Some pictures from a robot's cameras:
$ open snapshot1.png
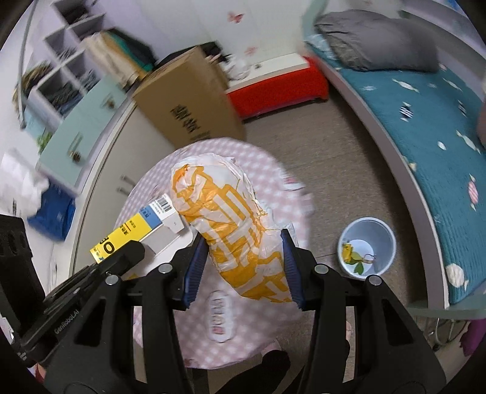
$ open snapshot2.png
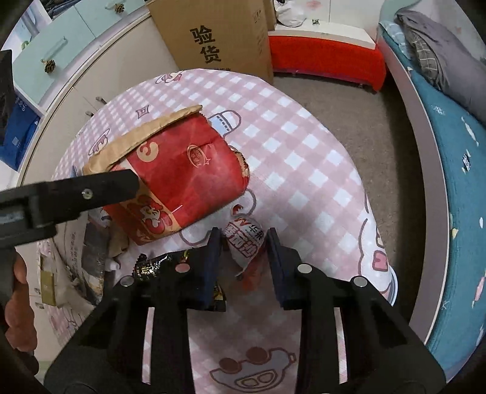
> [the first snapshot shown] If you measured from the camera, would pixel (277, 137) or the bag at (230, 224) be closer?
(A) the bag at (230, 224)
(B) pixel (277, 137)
A
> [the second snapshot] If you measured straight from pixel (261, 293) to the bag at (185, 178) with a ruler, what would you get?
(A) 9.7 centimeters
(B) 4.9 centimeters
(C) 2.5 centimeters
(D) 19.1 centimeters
A
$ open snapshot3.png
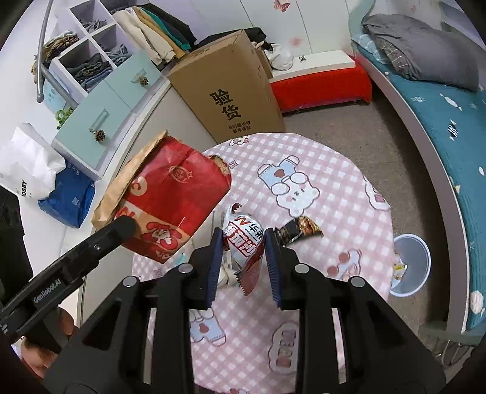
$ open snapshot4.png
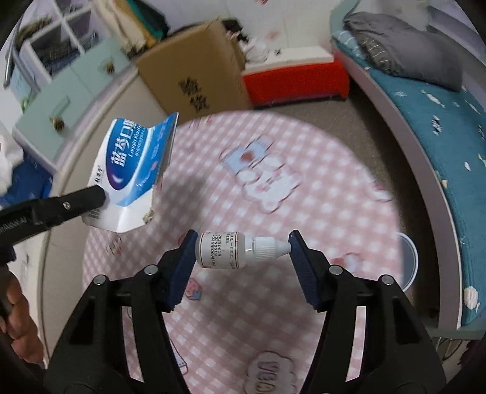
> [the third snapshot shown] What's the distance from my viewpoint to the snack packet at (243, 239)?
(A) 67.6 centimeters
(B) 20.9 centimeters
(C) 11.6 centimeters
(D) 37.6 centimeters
C
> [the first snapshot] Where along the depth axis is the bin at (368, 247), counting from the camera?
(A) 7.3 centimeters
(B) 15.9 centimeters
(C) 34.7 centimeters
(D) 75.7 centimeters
D
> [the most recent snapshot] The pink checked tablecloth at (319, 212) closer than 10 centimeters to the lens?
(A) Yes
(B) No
B
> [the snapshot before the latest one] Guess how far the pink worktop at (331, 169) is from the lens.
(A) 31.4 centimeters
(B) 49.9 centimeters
A
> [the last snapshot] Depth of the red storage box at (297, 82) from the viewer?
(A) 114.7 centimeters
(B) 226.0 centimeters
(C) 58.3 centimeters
A
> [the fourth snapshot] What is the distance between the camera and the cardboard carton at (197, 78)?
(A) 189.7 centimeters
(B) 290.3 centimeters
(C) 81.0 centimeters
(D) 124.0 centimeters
C
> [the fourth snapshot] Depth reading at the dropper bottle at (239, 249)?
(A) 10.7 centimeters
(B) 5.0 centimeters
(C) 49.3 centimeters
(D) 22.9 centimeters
A
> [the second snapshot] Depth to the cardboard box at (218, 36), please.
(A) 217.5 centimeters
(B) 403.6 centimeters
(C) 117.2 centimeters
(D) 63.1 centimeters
D
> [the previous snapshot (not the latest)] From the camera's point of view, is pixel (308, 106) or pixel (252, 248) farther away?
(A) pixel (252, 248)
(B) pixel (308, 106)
B
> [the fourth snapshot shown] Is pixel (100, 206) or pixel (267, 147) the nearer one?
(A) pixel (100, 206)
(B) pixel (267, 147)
A
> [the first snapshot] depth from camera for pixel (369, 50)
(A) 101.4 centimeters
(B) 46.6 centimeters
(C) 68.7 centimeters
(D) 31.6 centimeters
C
